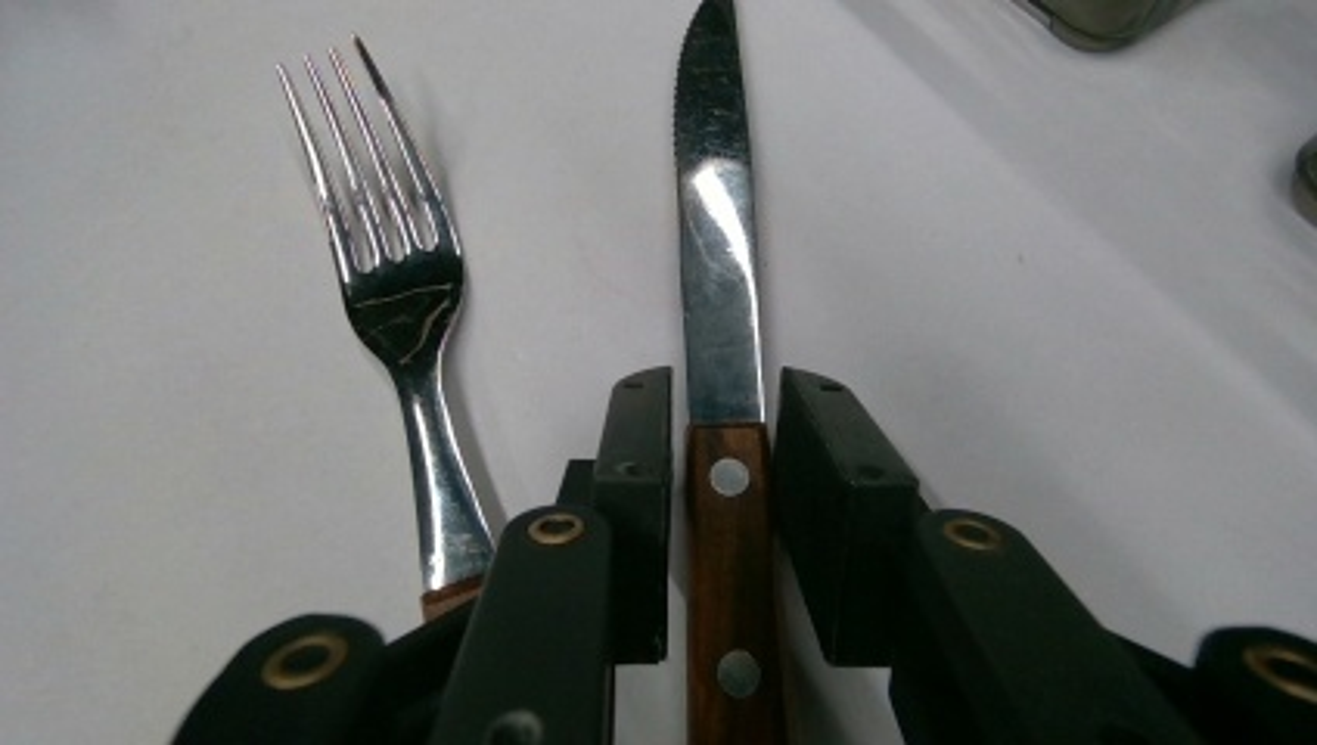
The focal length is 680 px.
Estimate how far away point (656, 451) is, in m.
0.08
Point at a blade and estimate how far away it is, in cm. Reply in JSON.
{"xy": [709, 131], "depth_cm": 13.4}
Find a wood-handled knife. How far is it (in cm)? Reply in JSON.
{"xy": [734, 653], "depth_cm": 7.9}
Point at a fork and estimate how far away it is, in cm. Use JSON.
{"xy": [396, 246], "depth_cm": 13.3}
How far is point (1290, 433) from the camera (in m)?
0.11
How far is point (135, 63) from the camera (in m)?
0.16
